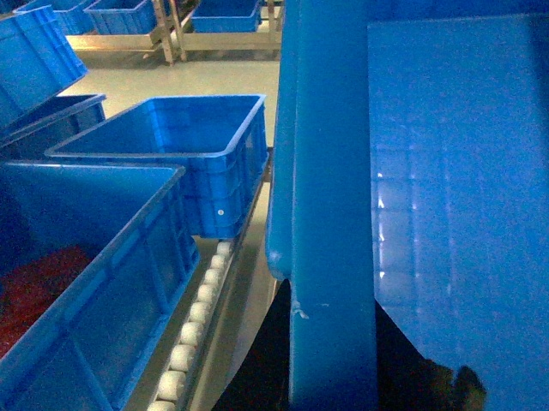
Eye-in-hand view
Input: Compute the depth of the spot at (445, 172) in camera coordinates. No need to be exact. Spell it out.
Output: Twenty-three centimetres.
Input: Estimate how far from the lens the spot at (485, 152) is. No need to be exact. Spell it out.
Output: Twenty-three centimetres.
Input: how far away is the spot at (188, 190) from the camera in this shot
No need to be exact. Spell it out.
Output: Fifty-six centimetres.
Input: Need depth of the spot at (117, 380) from the camera. No need to be exact. Spell it out.
Output: Thirty-six centimetres.
Input: Find the real distance, not the image one, between the spot at (188, 190) and the spot at (216, 162). No need to be exact. Spell it out.
Output: Seven centimetres.
Input: What is the direct line distance between the spot at (117, 380) and the spot at (509, 146)? No need to be exact. Spell it out.
Output: Forty-one centimetres.
Input: Between the spot at (445, 172) and the spot at (473, 252), how far is it? No need to be exact. Spell it out.
Output: Six centimetres.
